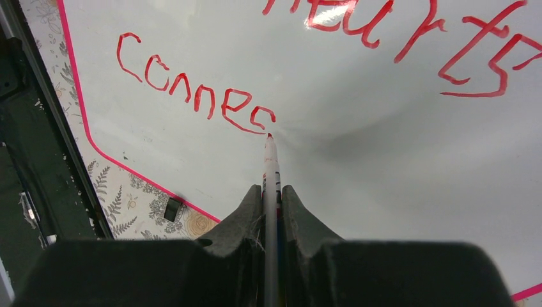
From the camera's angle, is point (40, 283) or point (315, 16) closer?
point (40, 283)

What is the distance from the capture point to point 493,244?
0.629 feet

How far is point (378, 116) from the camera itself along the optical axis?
0.561 feet

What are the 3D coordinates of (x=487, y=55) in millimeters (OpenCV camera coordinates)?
(104, -49, 133)

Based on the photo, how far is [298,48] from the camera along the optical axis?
16.5cm

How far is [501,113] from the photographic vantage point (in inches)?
5.68

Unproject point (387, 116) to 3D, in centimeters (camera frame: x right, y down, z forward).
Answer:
(7.0, -2.4, 16.9)

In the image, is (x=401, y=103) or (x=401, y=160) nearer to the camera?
(x=401, y=103)

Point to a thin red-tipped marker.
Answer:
[270,160]

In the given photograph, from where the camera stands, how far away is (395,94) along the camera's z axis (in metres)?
0.16

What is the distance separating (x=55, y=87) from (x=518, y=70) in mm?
462

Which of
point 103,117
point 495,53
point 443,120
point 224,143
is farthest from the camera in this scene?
point 103,117

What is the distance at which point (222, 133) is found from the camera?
0.748 ft

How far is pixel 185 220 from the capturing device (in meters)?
0.34

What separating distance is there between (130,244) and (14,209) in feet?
1.45

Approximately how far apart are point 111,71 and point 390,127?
228mm

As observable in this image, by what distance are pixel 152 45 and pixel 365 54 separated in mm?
152

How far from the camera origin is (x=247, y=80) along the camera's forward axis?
19.1cm
